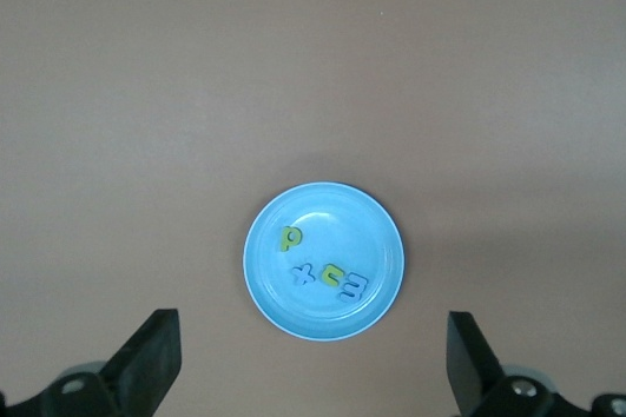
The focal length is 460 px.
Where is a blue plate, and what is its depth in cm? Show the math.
Position in the image: (323, 249)
Endpoints: (244, 261), (403, 261)
Apparent size = 403 − 244 = 159 px
Actual size ≈ 19.8 cm
Depth = focal length × actual size ÷ apparent size = 460 × 19.8 ÷ 159 = 57.3 cm
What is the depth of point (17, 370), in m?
0.59
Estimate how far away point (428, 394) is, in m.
0.59
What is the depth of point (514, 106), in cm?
59.1
